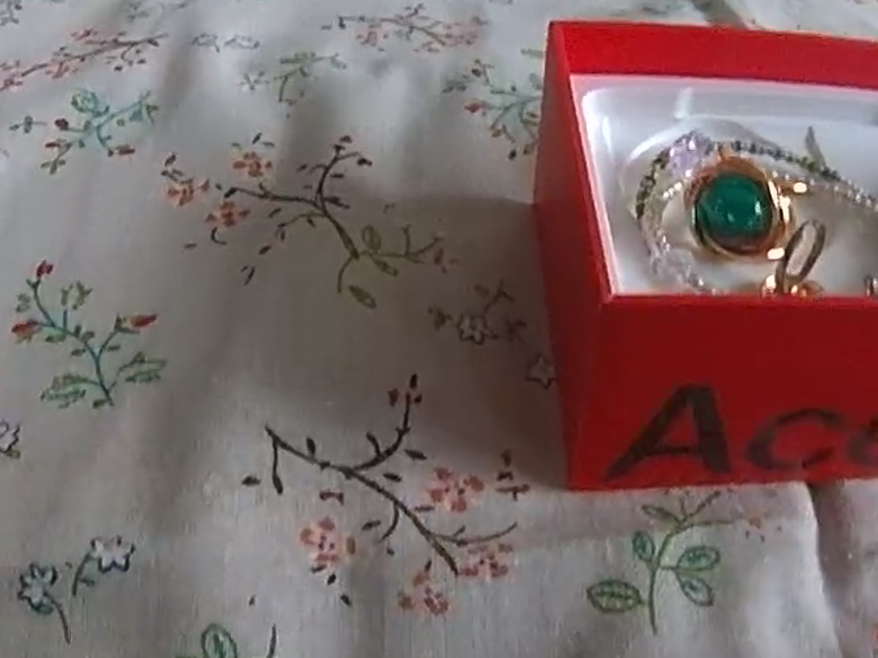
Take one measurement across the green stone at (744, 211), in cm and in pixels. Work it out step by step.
Actual size ≈ 1.7 cm
Edges: (693, 211), (774, 211)
Size in the image = 774 - 693 = 81 px
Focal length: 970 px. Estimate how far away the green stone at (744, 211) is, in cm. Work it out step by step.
Depth = focal length · actual size / size in the image = 970 · 1.7 / 81 = 20.4 cm
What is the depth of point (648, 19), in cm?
33.3
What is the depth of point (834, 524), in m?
0.204
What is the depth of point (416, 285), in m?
0.226
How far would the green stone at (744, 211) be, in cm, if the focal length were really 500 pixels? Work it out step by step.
Depth = focal length · actual size / size in the image = 500 · 1.7 / 81 = 10.5 cm
